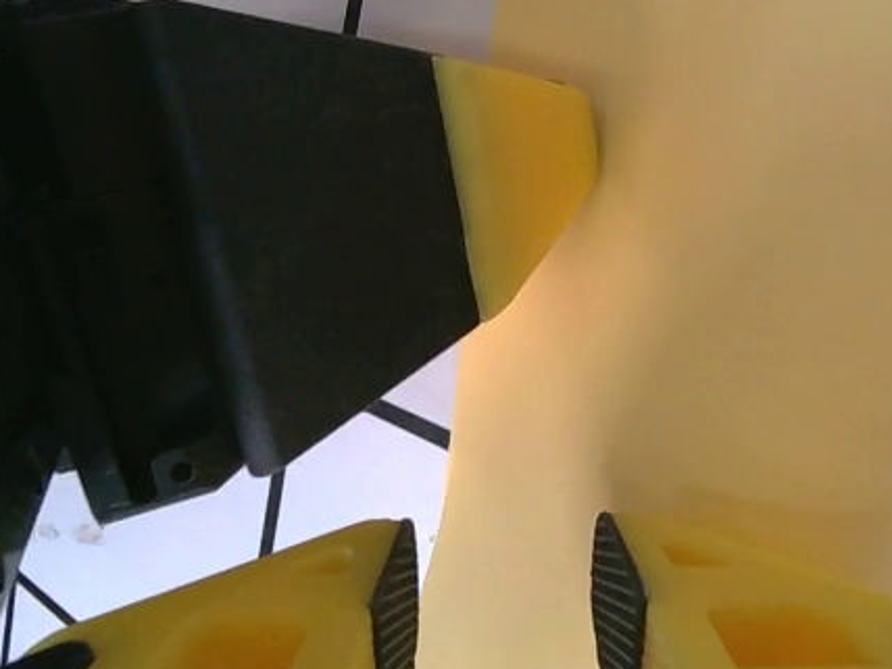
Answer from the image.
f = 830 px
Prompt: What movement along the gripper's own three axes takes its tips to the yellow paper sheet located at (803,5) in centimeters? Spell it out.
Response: Four centimetres to the right, five centimetres up, five centimetres forward

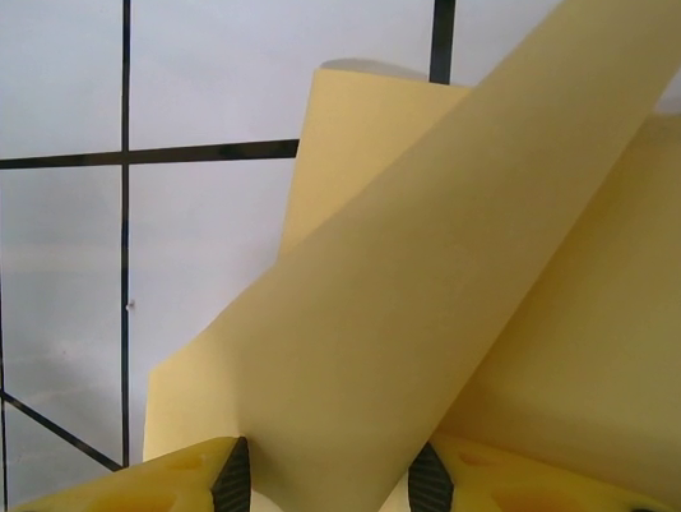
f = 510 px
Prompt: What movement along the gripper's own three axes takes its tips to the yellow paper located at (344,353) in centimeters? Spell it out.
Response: Zero centimetres to the right, two centimetres up, one centimetre forward

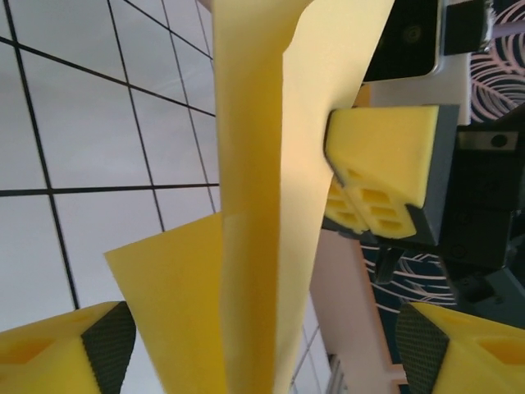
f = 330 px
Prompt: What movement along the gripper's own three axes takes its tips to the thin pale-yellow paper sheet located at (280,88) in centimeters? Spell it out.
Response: Zero centimetres to the right, six centimetres up, one centimetre forward

